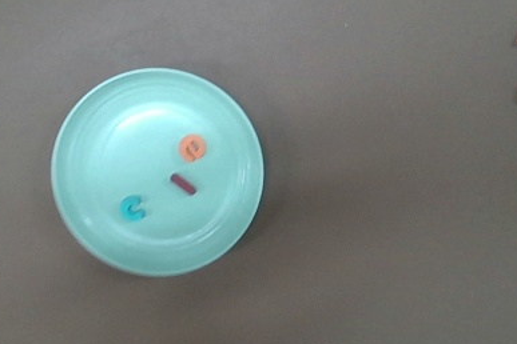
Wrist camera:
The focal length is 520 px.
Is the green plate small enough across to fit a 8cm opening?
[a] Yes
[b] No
[b] No
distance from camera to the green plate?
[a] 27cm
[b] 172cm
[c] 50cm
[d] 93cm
[c] 50cm
